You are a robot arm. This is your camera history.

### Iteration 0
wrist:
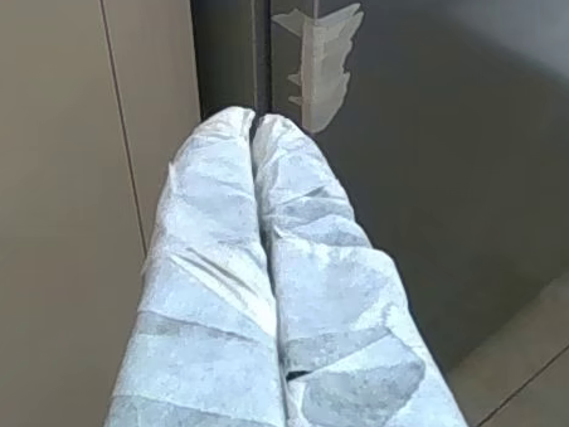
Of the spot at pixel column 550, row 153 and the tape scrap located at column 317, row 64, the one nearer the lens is the tape scrap located at column 317, row 64.
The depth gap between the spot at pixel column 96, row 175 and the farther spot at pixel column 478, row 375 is 63 centimeters.

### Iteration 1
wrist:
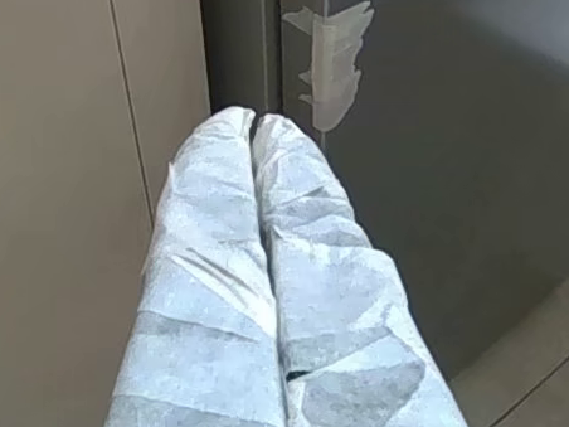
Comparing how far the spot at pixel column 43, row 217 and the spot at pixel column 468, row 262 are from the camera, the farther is the spot at pixel column 468, row 262.
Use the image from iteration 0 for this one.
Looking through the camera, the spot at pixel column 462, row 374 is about 123 centimeters away.

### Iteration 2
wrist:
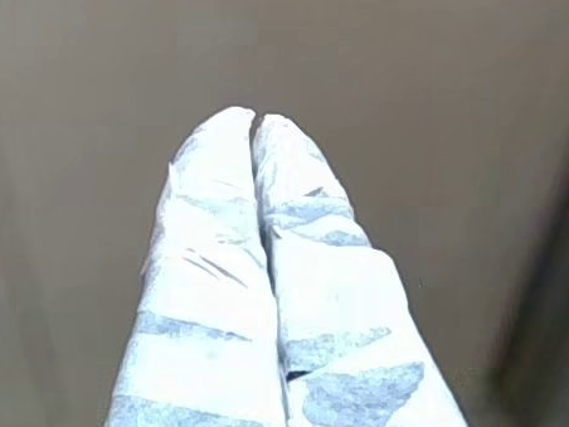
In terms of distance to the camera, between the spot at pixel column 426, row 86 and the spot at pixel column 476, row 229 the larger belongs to the spot at pixel column 476, row 229.
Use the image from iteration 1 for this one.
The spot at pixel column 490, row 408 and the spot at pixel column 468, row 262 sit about 31 centimeters from each other.

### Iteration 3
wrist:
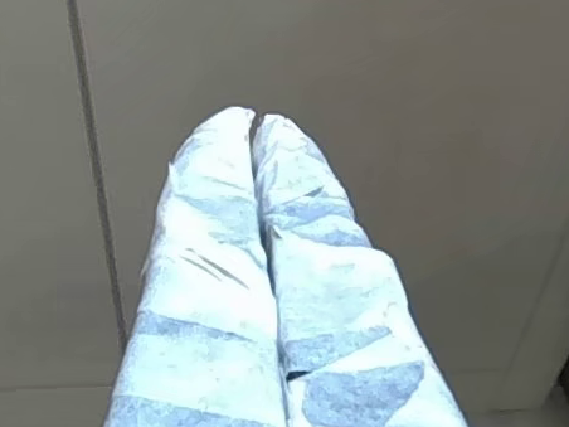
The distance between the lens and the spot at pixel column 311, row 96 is 74 centimeters.
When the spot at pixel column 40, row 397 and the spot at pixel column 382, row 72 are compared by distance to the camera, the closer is the spot at pixel column 382, row 72.
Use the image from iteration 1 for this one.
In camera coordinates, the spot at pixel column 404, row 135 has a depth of 70 centimeters.
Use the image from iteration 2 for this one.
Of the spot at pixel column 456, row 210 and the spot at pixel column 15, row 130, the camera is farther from the spot at pixel column 456, row 210.
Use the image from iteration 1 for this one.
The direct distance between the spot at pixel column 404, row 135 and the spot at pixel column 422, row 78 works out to 5 centimeters.
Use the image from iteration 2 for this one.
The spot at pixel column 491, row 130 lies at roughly 80 centimeters from the camera.
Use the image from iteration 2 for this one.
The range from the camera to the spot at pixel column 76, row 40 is 62 centimeters.
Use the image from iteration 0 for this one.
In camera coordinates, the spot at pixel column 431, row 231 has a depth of 86 centimeters.
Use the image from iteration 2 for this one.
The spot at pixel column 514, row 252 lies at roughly 95 centimeters from the camera.
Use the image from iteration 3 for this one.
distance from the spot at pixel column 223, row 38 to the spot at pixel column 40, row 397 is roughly 60 centimeters
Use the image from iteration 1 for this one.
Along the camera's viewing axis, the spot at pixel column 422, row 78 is 67 centimeters out.
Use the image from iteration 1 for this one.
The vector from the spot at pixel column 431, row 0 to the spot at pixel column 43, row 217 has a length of 32 centimeters.
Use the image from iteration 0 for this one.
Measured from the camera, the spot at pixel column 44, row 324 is 67 centimeters away.
